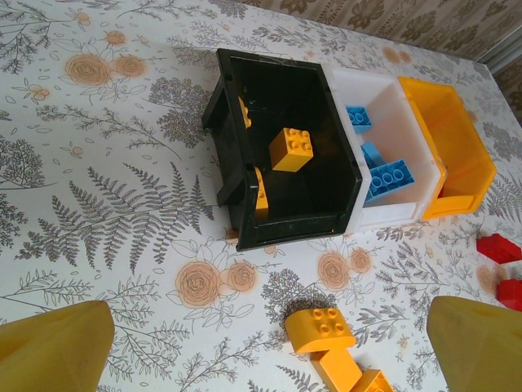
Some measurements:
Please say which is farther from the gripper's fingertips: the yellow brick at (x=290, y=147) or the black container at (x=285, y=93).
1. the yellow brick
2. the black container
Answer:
2. the black container
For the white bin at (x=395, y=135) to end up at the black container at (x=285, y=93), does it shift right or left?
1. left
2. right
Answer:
1. left
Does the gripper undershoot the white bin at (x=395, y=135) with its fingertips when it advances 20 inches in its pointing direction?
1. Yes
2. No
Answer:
2. No
